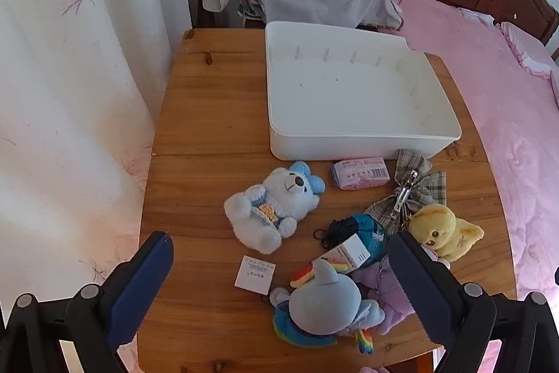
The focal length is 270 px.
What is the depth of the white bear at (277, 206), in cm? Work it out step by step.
Real span ≈ 6.3 cm
Edge pixels: (257, 184), (296, 226)
Apparent span = √((296 − 257)² + (226 − 184)²) = 57 px
Depth = focal length × real span / apparent span = 270 × 6.3 / 57 = 29.8 cm
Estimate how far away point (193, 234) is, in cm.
32.5
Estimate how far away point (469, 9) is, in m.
0.903
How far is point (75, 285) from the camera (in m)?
0.232
